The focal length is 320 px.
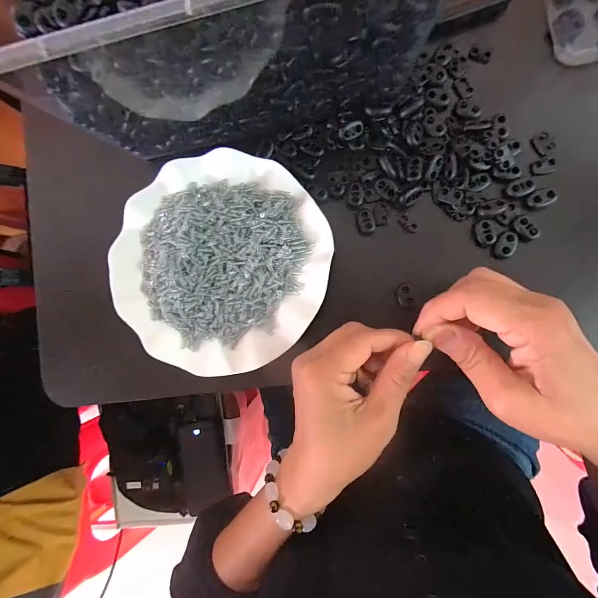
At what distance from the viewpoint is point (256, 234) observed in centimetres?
26.0

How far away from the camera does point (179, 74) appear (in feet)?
0.66

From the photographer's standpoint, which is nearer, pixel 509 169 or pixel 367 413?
pixel 367 413

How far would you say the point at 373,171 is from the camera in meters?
0.27

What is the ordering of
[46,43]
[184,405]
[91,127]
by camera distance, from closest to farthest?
[46,43] → [91,127] → [184,405]

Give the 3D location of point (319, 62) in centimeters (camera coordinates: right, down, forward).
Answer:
(1.3, -15.5, 20.9)

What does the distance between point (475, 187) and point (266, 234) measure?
0.569ft

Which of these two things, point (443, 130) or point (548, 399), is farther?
point (443, 130)

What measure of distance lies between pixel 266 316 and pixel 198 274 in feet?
0.22

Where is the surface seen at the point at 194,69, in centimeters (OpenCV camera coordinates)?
(-6.5, -14.3, 19.9)

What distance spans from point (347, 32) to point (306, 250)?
139mm

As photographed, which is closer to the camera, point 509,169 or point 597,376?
point 597,376

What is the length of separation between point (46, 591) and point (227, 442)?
34.8 centimetres

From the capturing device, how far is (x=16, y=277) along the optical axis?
1.412ft

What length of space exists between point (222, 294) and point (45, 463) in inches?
25.44

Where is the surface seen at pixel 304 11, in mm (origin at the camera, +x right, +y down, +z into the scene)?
(3, -154, 172)

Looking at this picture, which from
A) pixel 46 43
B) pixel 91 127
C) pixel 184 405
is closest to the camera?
pixel 46 43

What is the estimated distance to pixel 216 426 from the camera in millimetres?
591

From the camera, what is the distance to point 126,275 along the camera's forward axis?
0.28 meters

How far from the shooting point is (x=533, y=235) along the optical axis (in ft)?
0.82

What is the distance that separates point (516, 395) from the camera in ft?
0.59

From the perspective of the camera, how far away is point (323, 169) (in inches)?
10.83

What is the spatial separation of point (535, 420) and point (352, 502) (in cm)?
22.6
